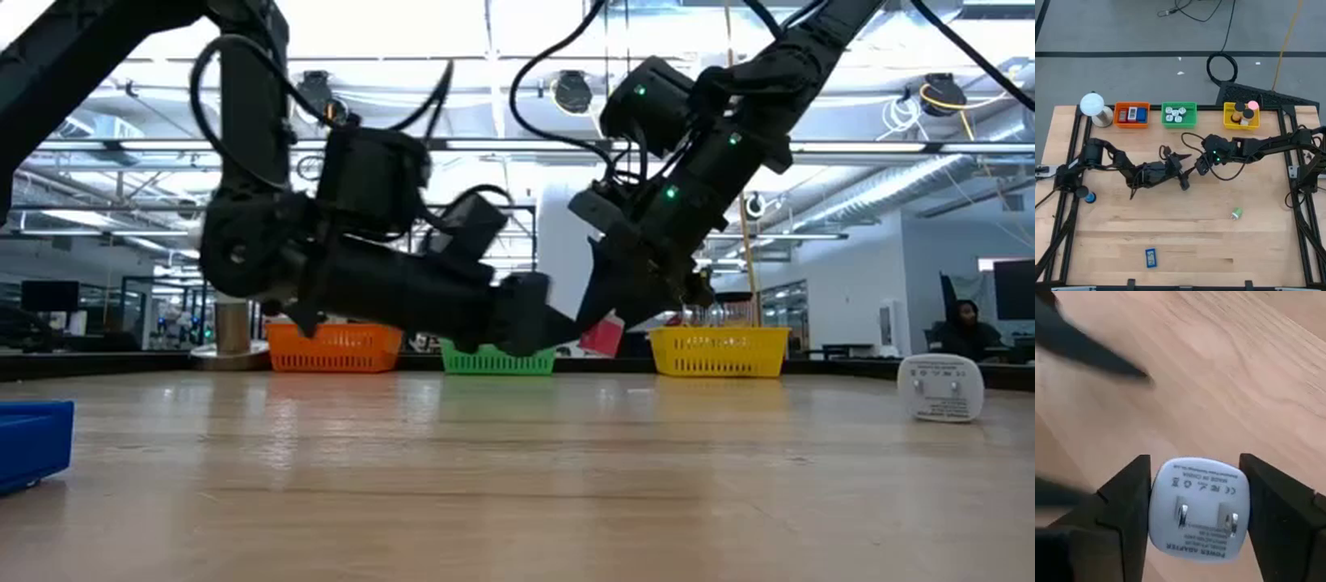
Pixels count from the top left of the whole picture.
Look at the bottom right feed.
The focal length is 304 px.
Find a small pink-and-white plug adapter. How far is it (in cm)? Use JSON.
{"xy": [1198, 509], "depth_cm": 8.9}
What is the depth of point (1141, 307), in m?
0.193
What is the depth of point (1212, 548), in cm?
8.8
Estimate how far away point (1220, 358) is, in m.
0.169
